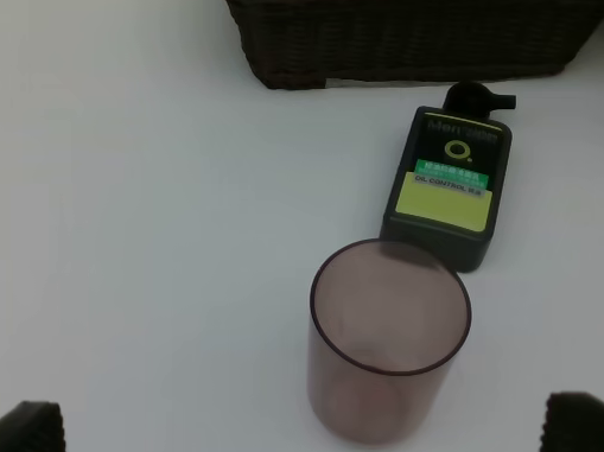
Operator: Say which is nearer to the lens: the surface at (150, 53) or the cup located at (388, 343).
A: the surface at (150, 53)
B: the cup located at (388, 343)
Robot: B
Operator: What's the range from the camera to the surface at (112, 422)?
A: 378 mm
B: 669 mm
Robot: A
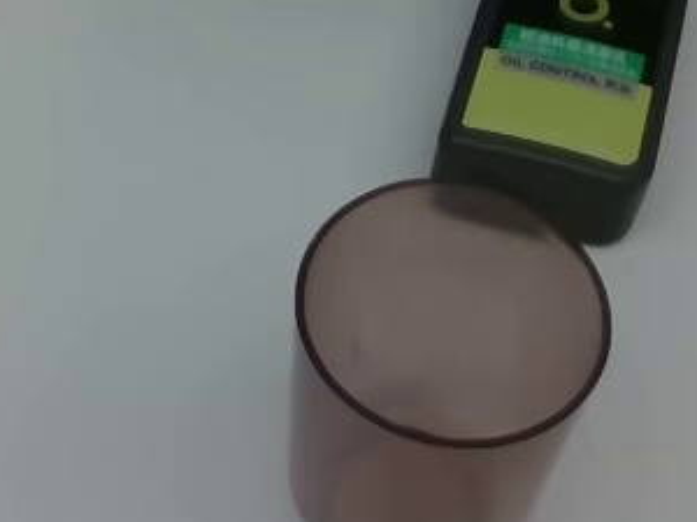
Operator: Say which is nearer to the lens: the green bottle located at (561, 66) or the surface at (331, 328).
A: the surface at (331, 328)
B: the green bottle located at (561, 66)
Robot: A
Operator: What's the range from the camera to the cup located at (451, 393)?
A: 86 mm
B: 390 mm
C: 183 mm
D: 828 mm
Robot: B
